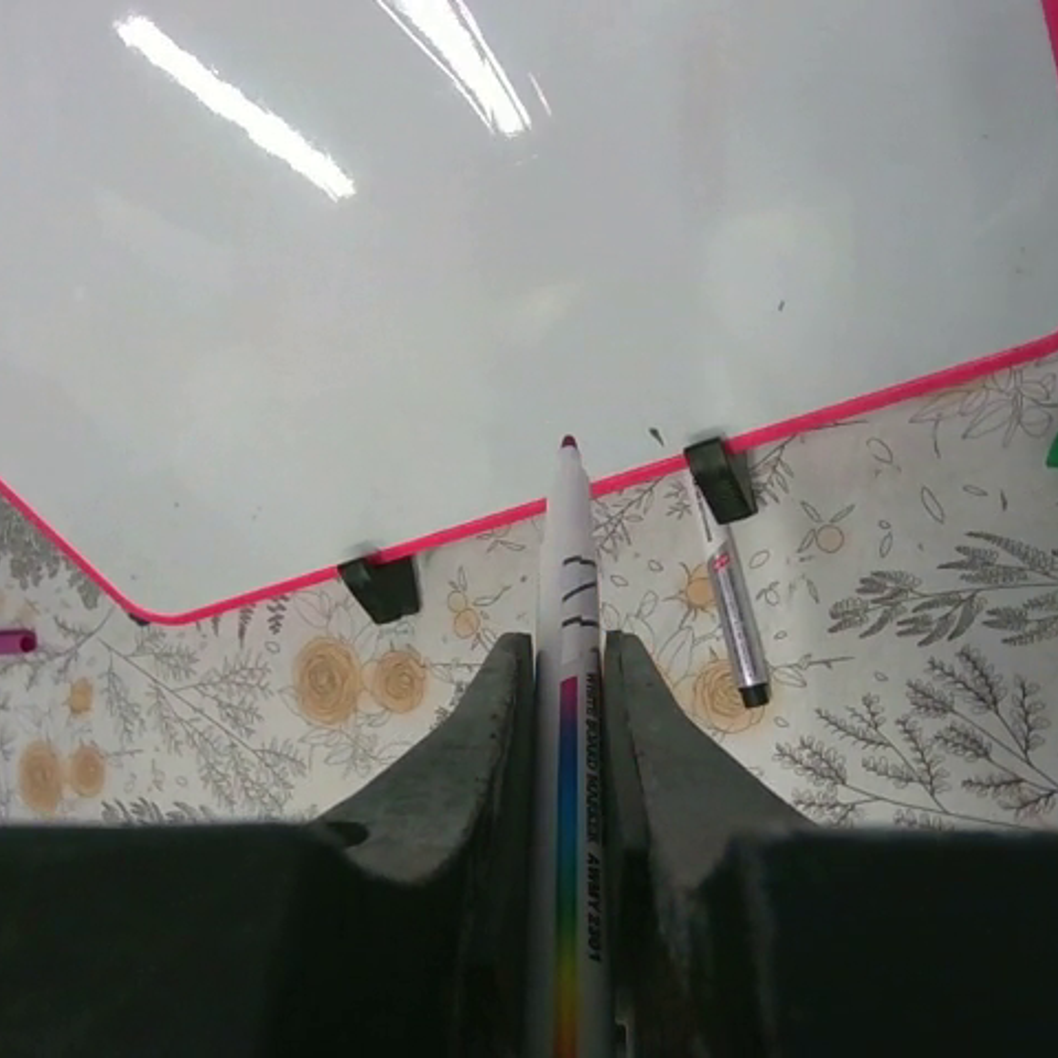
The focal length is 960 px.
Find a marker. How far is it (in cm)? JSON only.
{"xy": [726, 567], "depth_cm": 33.3}
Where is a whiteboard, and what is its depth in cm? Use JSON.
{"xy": [258, 254], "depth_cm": 30.2}
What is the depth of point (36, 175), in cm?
29.8
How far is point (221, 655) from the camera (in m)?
0.458
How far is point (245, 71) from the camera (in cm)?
26.4
